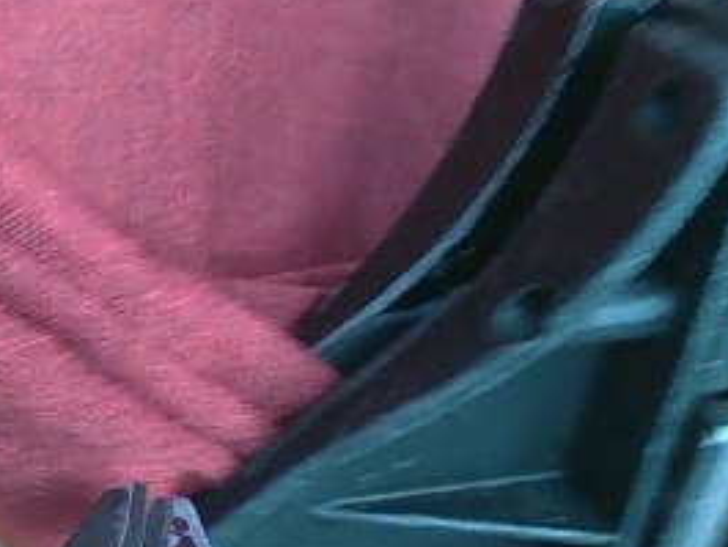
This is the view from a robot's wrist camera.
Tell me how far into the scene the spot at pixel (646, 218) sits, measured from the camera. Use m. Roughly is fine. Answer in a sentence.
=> From where the picture was taken, the spot at pixel (646, 218) is about 0.15 m away.
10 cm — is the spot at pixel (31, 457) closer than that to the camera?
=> No.
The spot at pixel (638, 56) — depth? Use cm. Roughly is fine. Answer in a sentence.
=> The distance from the camera to the spot at pixel (638, 56) is 16 cm.
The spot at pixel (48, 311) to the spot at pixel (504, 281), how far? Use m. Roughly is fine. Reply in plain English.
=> Straight-line distance, the spot at pixel (48, 311) to the spot at pixel (504, 281): 0.07 m.
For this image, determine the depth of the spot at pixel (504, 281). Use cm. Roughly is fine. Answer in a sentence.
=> Along the camera's viewing axis, the spot at pixel (504, 281) is 17 cm out.
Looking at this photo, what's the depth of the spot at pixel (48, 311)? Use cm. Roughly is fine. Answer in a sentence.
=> Along the camera's viewing axis, the spot at pixel (48, 311) is 15 cm out.
